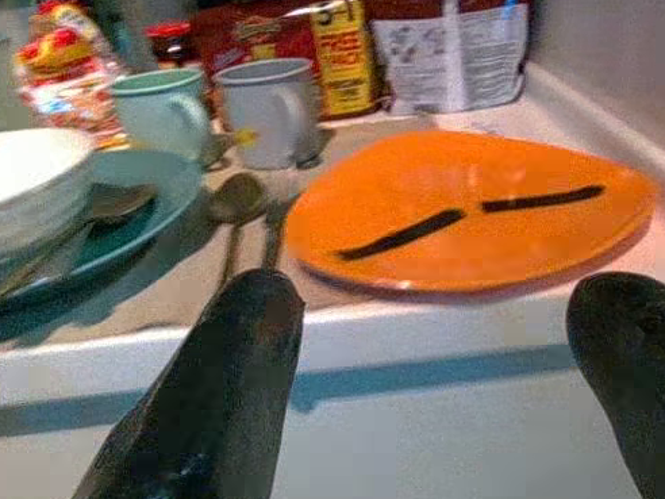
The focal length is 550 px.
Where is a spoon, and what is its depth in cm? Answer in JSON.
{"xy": [234, 199], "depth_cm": 38.9}
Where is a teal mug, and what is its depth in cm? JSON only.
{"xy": [166, 108], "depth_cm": 43.6}
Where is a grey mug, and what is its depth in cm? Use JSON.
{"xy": [271, 103], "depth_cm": 42.9}
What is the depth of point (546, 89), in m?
0.507
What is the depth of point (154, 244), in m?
0.344
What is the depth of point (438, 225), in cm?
33.0
